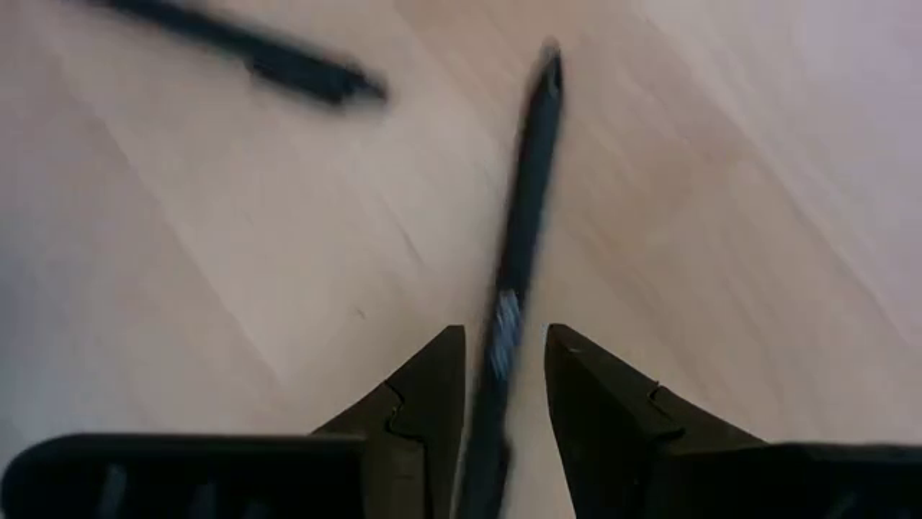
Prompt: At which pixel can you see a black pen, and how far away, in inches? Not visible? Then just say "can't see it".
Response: (515, 260), 4.6 inches

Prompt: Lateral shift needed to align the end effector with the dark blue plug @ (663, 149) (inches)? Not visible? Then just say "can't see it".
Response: can't see it

